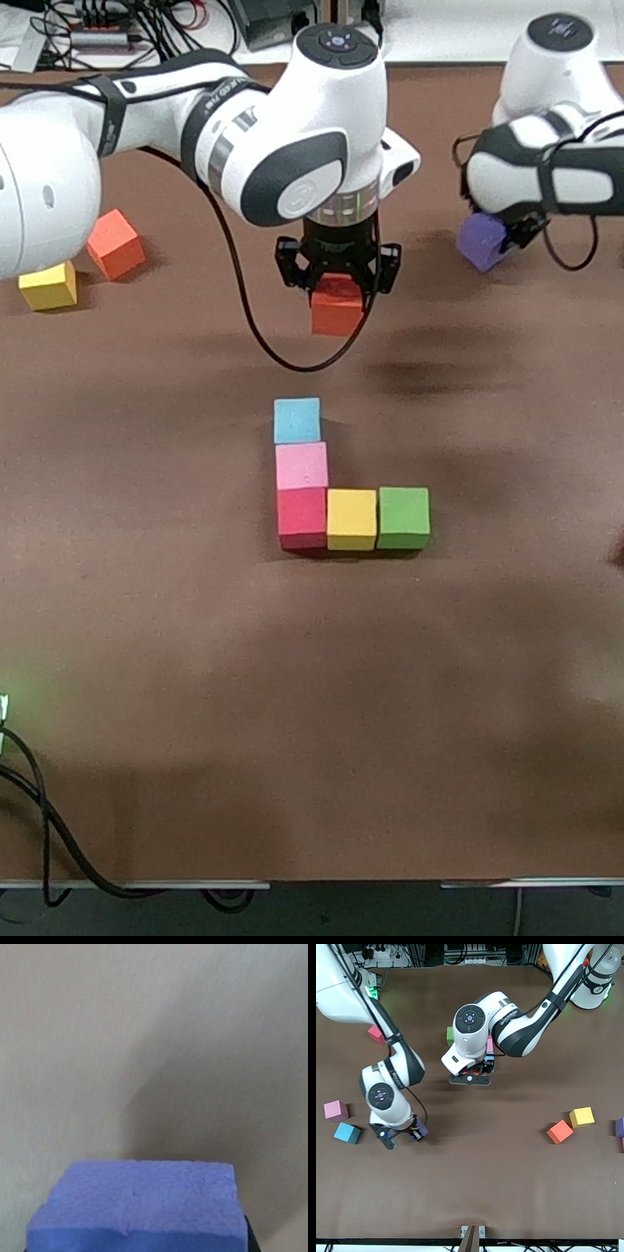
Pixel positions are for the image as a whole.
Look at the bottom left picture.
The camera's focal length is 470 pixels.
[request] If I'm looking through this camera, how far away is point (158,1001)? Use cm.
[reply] Roughly 19.1 cm.
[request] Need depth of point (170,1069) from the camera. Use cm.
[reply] Roughly 19.6 cm.
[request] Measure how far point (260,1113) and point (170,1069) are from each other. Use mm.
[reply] Roughly 42 mm.
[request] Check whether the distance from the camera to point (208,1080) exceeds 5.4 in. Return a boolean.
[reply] True
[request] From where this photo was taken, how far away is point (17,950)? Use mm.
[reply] Roughly 193 mm.
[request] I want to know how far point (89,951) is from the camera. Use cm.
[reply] Roughly 19.0 cm.
